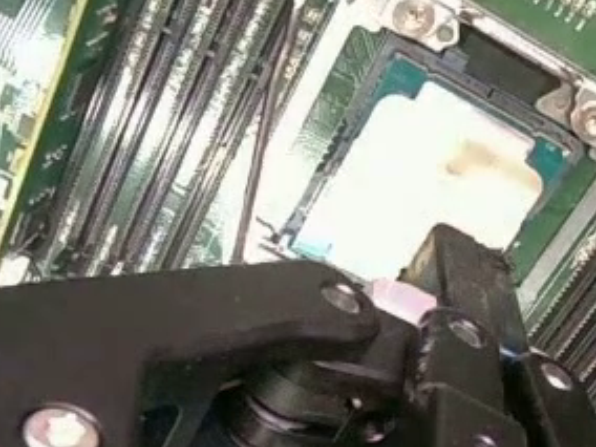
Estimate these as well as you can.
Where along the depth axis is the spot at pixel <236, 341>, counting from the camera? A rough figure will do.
9 centimeters.
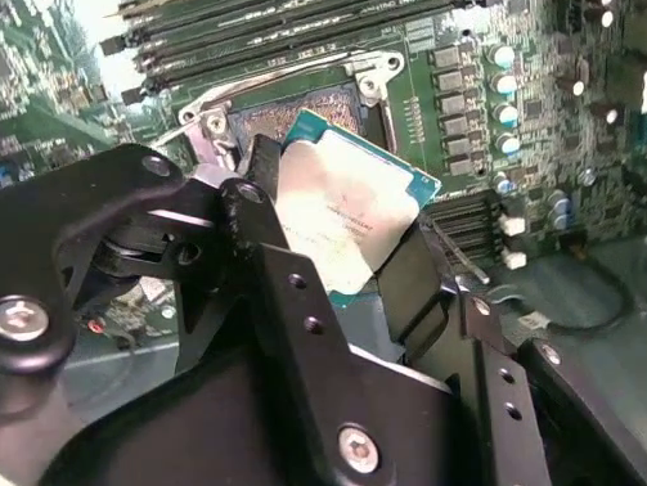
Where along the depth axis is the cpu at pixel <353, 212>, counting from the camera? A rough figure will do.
15 centimeters.
